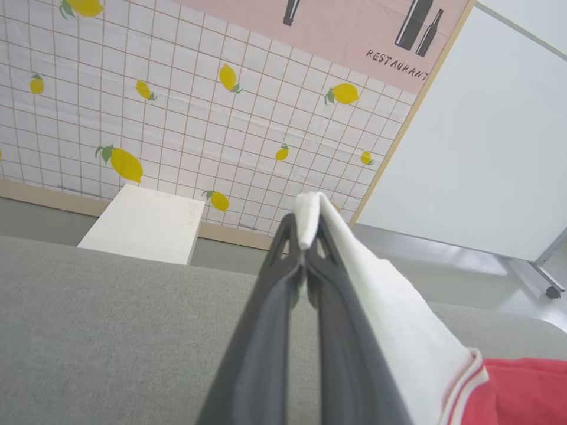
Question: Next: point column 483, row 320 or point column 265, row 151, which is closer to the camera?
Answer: Point column 483, row 320.

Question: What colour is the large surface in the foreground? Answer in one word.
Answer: Grey

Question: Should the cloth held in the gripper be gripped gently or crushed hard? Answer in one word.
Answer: Gently

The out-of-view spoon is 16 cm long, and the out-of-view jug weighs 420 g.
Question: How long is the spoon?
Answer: The spoon is 16 cm long.

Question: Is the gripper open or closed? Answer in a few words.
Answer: Closed, pinching a cloth

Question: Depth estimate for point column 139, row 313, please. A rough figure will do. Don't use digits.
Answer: Thirty centimetres.

